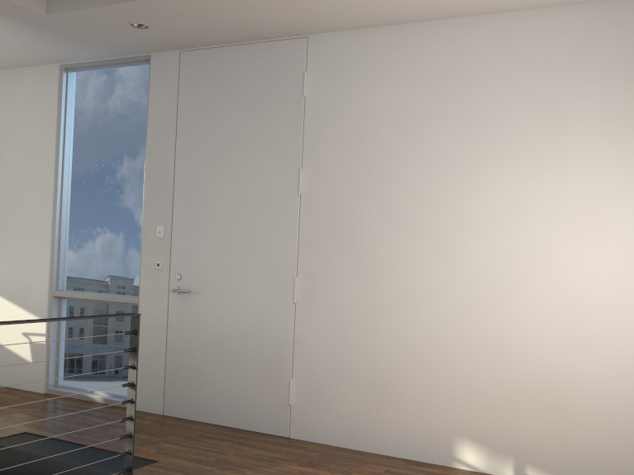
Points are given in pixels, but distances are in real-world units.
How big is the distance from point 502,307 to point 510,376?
323mm

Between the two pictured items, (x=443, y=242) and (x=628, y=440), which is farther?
(x=443, y=242)

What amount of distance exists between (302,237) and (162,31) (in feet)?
4.55

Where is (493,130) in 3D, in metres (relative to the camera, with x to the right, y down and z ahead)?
(0.84, -0.51, 3.49)

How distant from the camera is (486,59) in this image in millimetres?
3522

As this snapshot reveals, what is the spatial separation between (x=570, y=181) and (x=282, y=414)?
195 centimetres

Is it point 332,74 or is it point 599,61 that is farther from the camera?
point 332,74

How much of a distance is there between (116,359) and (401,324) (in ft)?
6.71

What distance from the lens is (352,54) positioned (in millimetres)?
3886

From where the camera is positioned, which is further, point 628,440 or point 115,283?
point 115,283

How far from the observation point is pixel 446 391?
3541 mm

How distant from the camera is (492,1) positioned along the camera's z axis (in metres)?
3.35

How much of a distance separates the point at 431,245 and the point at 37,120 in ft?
9.72

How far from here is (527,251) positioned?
3379 millimetres

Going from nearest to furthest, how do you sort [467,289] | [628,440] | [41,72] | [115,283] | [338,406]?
[628,440] < [467,289] < [338,406] < [115,283] < [41,72]

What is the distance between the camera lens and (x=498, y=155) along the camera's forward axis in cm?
347

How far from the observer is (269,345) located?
4053 millimetres

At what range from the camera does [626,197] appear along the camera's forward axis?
3.18m

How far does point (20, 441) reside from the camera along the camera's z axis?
3.73 meters

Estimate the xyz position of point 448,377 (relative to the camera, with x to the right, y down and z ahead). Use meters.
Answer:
(0.64, 0.68, 3.54)

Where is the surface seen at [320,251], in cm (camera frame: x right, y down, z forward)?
(2, 8, 393)

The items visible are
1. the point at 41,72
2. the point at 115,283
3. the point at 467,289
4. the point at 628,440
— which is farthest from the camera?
the point at 41,72

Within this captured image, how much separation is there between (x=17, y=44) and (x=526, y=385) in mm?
3564
